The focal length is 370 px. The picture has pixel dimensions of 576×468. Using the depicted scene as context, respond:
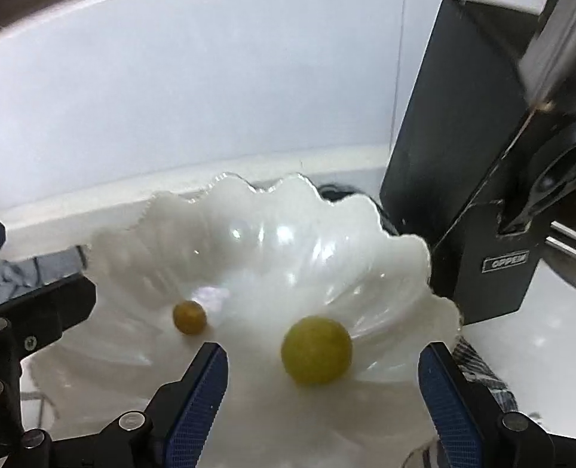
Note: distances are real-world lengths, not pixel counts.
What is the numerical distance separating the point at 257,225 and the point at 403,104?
191 millimetres

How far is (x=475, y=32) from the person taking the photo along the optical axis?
0.526 ft

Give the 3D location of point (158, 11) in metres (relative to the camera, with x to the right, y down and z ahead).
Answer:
(-0.113, -0.187, 0.256)

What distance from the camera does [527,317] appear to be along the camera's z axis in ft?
0.895

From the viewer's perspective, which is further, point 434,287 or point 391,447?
point 434,287

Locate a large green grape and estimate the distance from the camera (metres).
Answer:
(316, 351), 0.222 metres

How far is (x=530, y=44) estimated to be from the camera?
12.4 centimetres

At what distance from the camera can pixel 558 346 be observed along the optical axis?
24.6 cm

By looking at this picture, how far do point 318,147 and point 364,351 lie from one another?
8.41 inches

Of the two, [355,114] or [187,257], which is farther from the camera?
[355,114]

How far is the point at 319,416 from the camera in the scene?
22.3 centimetres

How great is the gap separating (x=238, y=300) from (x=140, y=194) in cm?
16.0

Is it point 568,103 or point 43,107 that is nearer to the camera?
point 568,103

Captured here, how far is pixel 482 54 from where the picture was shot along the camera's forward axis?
0.158m

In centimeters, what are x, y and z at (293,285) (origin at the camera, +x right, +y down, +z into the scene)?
(0.4, 4.3, 30.8)

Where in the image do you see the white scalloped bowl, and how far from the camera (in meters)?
[259,435], 0.220 meters

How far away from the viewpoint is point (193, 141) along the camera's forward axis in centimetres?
34.8

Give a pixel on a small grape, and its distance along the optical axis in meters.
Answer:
[190, 317], 0.273 meters

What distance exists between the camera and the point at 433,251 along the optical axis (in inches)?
9.96

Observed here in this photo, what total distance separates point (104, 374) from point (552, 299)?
0.397 m
